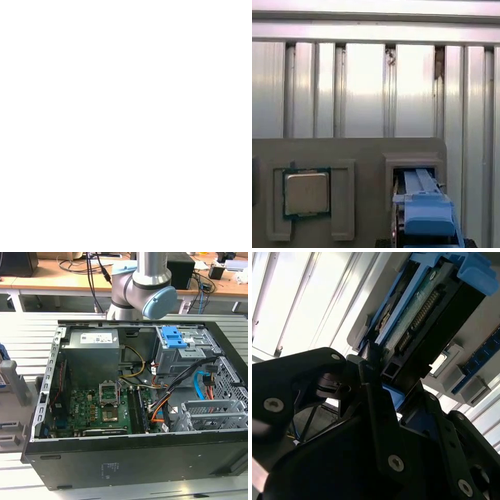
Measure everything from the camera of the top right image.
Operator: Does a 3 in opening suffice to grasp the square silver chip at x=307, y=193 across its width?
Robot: yes
